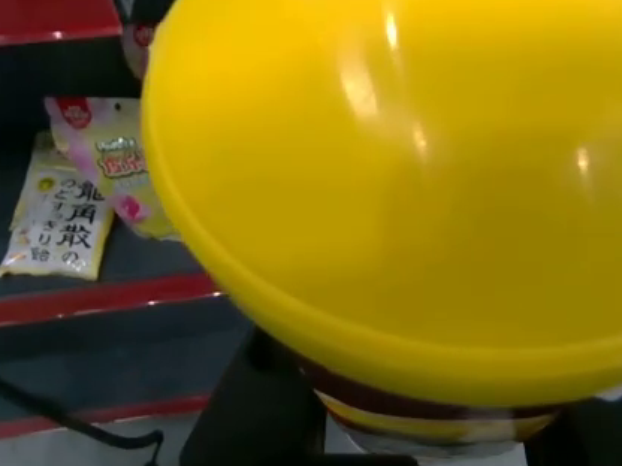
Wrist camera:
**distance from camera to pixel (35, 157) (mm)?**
792 millimetres

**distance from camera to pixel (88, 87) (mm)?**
779 millimetres

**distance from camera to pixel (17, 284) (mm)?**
708 millimetres

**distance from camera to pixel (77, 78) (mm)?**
767 millimetres

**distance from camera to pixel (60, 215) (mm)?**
727 millimetres

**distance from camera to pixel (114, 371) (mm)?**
1038 millimetres

